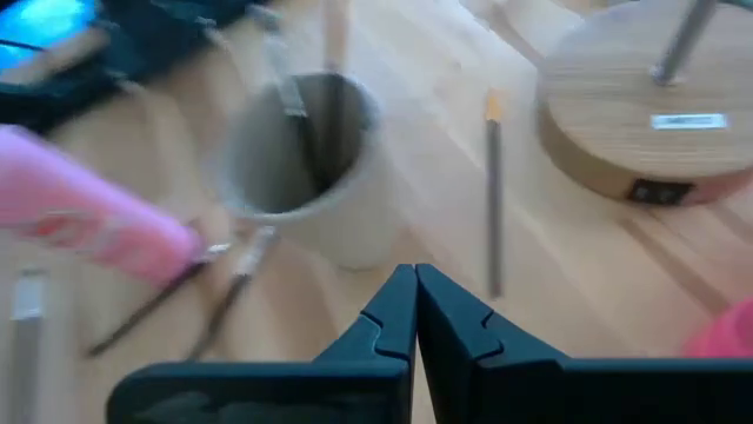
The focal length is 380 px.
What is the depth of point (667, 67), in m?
0.217
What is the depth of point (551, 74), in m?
0.249
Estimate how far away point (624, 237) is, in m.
0.225
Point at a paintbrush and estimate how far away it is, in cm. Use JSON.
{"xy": [495, 260], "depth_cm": 23.7}
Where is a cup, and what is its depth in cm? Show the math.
Location: (341, 219)
Opposite edges: (287, 237), (358, 84)
Span in the image = sqrt((358 - 287)^2 + (237 - 84)^2) = 169 px
True span ≈ 7.9 cm
Depth = focal length * true span / span in the image = 380 * 7.9 / 169 = 17.8 cm
